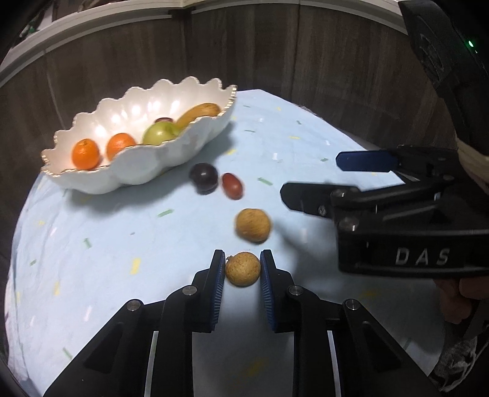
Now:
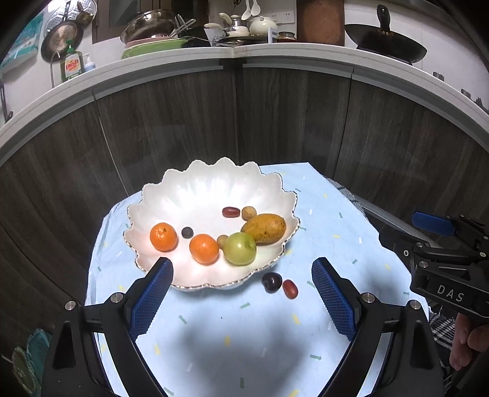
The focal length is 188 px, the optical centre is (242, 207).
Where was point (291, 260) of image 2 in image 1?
[234, 158]
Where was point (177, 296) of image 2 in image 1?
[88, 213]
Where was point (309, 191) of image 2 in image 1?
[259, 106]
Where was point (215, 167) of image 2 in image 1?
[153, 91]
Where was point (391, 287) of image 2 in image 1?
hidden
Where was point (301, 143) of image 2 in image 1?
[252, 74]
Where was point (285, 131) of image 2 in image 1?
[235, 65]
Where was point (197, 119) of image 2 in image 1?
[143, 64]
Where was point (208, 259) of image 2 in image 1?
hidden
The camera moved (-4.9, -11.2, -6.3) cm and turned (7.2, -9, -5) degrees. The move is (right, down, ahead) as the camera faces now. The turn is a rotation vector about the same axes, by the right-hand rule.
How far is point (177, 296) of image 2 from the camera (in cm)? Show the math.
In image 1: (88, 213)
Lens distortion: too large to triangulate
Estimated depth ~ 23.8 cm
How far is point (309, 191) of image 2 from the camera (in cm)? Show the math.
In image 1: (259, 106)
Lens distortion: too large to triangulate
Estimated depth ~ 40.0 cm
